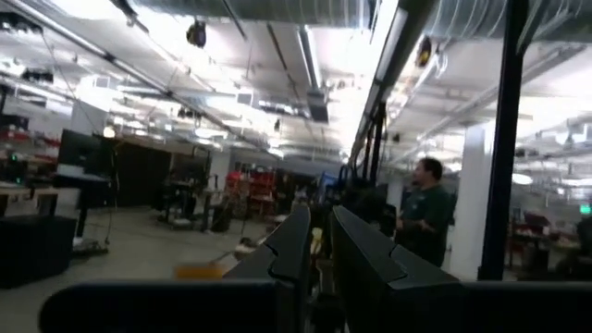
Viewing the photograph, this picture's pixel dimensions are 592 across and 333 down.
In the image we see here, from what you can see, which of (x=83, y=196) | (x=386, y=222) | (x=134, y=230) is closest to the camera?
(x=386, y=222)

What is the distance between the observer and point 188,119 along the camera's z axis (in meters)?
5.718

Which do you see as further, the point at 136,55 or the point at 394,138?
the point at 394,138

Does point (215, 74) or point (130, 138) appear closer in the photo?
point (215, 74)

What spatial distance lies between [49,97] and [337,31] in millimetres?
4742

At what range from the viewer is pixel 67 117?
4.937m

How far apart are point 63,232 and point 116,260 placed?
2.174 ft

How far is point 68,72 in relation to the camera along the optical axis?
16.553 ft

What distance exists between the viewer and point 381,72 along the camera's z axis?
2.584 meters

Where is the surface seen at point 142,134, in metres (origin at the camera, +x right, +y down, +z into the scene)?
(-2.881, -0.649, 5.544)

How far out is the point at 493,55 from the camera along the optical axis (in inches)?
131.95

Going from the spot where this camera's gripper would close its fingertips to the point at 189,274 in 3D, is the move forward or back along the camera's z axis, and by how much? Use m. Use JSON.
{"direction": "forward", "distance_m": 0.416}

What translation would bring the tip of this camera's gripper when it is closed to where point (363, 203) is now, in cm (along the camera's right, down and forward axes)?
(12.9, 5.3, 53.4)

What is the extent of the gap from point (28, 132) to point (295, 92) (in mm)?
4126

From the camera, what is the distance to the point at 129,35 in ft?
13.354

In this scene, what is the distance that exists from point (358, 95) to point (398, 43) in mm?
2677

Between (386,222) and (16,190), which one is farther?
(16,190)

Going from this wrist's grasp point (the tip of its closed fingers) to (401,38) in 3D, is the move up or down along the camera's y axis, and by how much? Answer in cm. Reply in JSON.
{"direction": "up", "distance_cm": 88.3}

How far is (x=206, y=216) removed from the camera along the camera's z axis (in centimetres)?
543.2

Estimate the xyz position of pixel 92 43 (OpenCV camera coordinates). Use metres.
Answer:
(-2.970, -1.834, 4.297)

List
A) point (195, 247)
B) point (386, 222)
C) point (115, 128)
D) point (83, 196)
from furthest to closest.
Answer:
point (115, 128) > point (195, 247) > point (83, 196) > point (386, 222)

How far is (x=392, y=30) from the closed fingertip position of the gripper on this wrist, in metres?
2.152

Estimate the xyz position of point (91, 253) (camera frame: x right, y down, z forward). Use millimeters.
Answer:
(-2448, 999, 3513)

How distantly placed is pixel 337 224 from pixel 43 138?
590.8 cm

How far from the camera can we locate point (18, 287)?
259.2cm

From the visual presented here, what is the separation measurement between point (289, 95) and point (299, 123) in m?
0.585

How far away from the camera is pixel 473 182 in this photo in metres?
4.515
